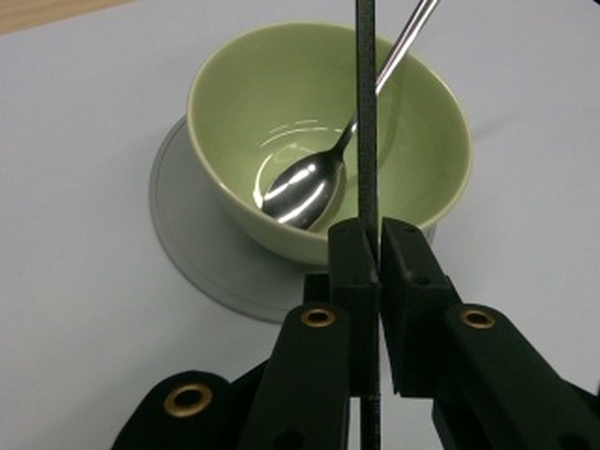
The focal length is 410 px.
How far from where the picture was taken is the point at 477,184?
25.2cm

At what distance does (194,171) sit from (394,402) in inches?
6.11

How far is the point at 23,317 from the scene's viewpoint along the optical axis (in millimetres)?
186

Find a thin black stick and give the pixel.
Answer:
(366, 113)

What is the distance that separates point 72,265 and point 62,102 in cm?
10.5

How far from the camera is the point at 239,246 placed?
0.21 m

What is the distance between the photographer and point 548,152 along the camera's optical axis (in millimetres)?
274

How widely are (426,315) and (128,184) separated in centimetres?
19.1

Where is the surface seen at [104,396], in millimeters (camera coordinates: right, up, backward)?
(-80, -70, -174)

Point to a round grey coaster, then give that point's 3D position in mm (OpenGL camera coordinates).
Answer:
(188, 254), at (-53, -14, -203)

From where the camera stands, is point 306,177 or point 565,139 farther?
point 565,139

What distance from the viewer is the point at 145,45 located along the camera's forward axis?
0.903 ft

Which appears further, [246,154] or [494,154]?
[494,154]

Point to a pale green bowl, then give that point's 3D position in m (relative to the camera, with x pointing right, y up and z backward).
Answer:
[257,104], at (-0.021, 0.062, -0.211)

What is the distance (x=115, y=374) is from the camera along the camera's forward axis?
0.18 m

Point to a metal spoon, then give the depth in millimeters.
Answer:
(304, 188), 191 millimeters

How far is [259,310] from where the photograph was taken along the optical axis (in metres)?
0.19

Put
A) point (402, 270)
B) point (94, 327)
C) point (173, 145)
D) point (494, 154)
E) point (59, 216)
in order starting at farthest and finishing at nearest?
point (494, 154), point (173, 145), point (59, 216), point (94, 327), point (402, 270)

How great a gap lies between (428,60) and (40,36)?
0.864 feet

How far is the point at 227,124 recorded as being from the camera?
19.9 centimetres

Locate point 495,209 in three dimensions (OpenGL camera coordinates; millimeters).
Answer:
(122, 10, -244)
